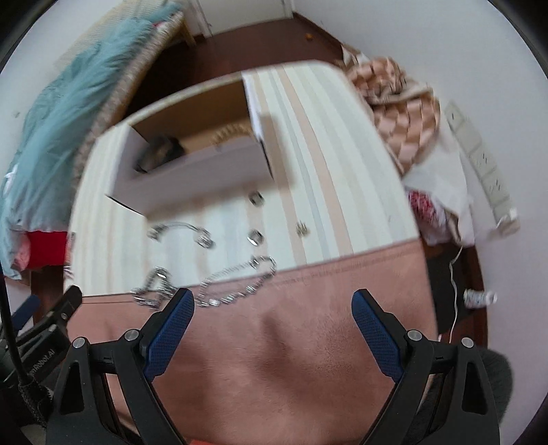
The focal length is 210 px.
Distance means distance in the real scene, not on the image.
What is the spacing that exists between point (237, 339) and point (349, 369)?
11.6cm

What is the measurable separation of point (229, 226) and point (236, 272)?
5.1cm

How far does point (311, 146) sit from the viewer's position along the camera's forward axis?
23.9 cm

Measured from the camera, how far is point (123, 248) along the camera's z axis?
0.797ft

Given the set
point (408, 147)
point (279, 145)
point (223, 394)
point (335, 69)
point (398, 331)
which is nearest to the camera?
point (398, 331)

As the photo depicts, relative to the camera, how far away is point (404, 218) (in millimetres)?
197

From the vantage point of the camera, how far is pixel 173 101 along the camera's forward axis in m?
0.215

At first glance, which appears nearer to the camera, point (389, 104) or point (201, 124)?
point (201, 124)

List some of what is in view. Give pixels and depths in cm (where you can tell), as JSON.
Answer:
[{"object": "white power strip", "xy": [483, 164]}, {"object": "checked peach cloth", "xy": [401, 102], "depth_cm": 49.6}]

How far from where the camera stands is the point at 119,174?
20.0 centimetres

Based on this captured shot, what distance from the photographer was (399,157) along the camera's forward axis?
507 mm

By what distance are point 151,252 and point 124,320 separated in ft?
0.345

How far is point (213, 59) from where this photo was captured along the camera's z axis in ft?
3.808

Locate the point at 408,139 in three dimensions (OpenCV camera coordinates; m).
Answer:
(0.406, -0.281, 0.490)

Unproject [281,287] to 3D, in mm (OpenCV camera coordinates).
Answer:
(9, 52, 199)

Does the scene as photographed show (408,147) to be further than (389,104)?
No

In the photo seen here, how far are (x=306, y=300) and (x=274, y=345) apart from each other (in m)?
0.054

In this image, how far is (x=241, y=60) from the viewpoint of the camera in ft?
3.535
